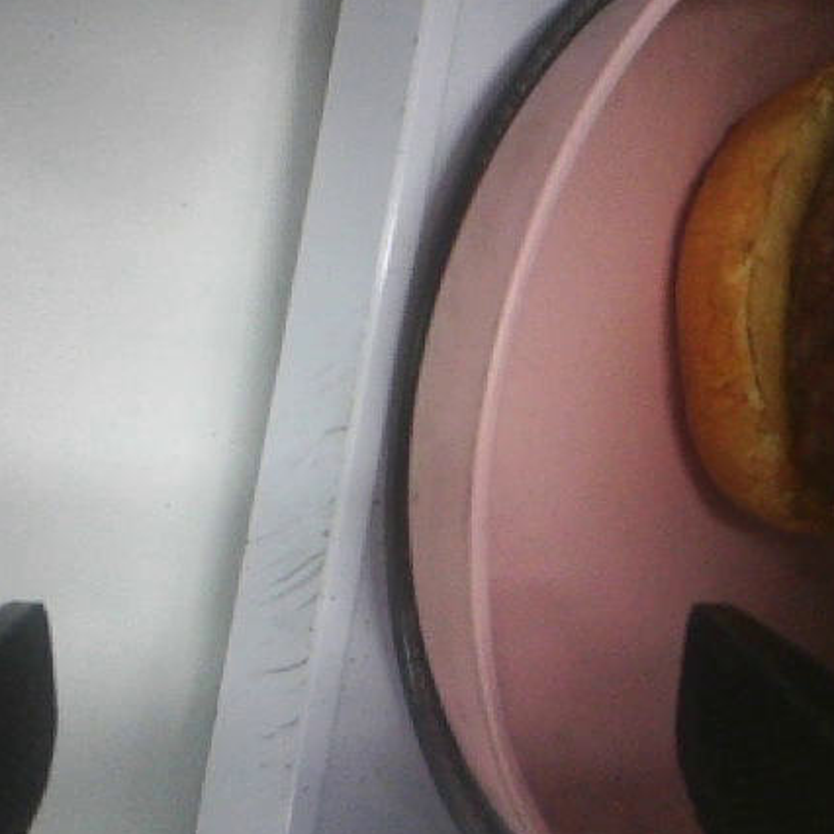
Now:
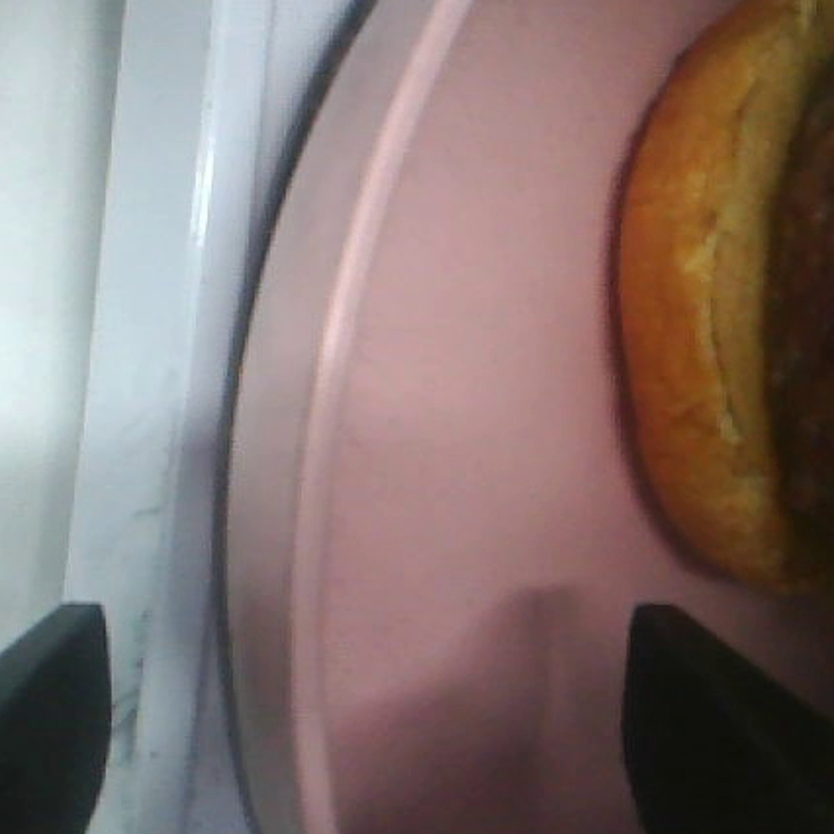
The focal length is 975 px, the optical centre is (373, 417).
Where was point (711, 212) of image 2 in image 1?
[749, 242]
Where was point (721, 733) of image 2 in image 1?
on the gripper
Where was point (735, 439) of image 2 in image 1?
[760, 406]
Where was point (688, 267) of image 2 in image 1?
[730, 280]
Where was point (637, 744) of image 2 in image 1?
on the gripper
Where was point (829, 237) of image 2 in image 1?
out of view
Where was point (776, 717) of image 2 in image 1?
on the gripper
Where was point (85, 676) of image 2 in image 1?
on the gripper
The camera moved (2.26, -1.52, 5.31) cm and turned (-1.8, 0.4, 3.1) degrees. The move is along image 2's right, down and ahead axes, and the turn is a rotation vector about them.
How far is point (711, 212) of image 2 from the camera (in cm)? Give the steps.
Same point in image 1: (749, 242)
Lens distortion: small
With the camera's turn undone = (749, 242) rotated by (1.8, -0.4, -3.1) degrees = (733, 191)
Parallax in x = 733 − 711 = 22 px
Pixels from centre = 733 − 373 = 360 px
Depth = (focal length × move right − pixels from centre × move ahead) ÷ parallax = (975 × 2.26 − 360 × 5.31) ÷ 22 = (2203.5 − 1911.6) ÷ 22 = 291.9 ÷ 22 = 13.3 cm
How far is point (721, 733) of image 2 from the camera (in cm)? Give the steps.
Same point in image 1: it moves with the camera, so can't triangulate
Estimated depth ≈ 9.6 cm
